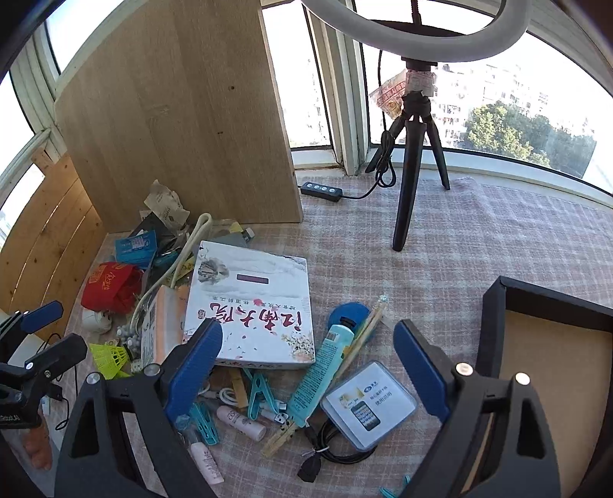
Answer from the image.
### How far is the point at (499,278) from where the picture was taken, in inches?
7.4 in

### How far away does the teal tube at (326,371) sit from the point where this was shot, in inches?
7.5 in

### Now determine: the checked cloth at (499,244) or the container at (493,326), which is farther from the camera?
The checked cloth

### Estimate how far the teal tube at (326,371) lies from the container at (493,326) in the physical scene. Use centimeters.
17.2 cm

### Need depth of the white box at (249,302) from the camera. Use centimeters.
21.1 cm

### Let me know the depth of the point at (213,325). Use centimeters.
9.9 cm

